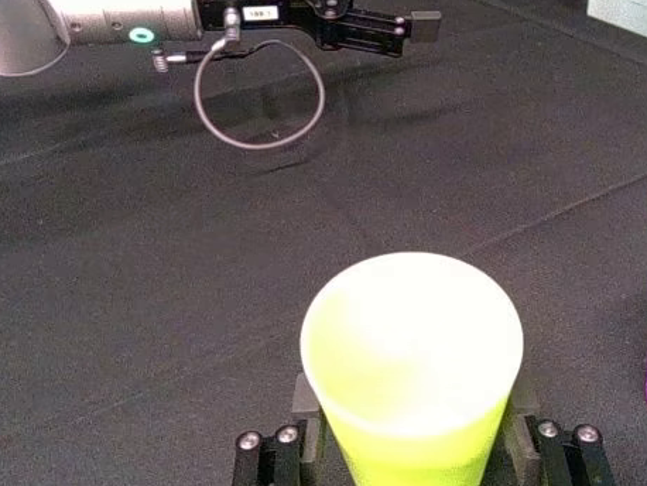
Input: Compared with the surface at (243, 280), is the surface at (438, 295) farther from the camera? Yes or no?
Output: No
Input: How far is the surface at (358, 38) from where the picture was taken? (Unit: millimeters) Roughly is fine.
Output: 336 mm
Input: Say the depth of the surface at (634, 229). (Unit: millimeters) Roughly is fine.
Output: 291 mm
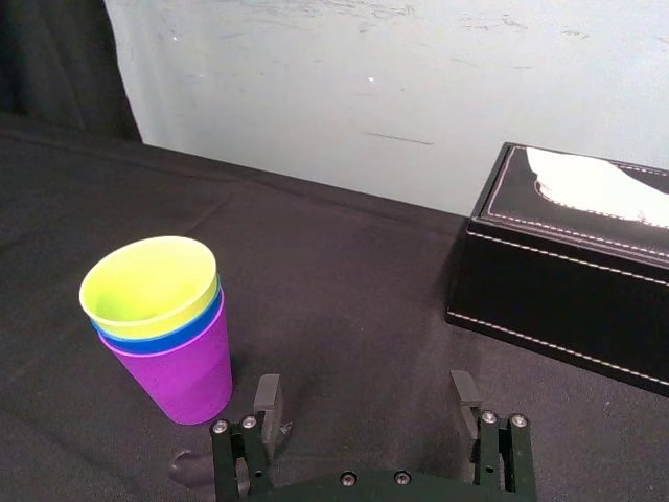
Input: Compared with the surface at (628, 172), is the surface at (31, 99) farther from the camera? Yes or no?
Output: Yes
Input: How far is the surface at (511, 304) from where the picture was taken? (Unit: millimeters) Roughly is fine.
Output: 276 mm
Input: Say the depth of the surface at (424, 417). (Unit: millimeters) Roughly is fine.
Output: 254 mm
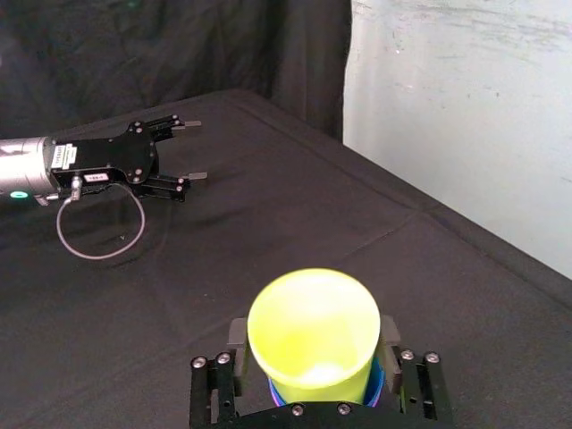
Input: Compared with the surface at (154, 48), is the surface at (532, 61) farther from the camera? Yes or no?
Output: No
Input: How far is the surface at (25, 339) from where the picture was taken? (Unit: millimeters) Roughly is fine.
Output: 324 mm
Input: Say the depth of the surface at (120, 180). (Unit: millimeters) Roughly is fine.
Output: 363 mm
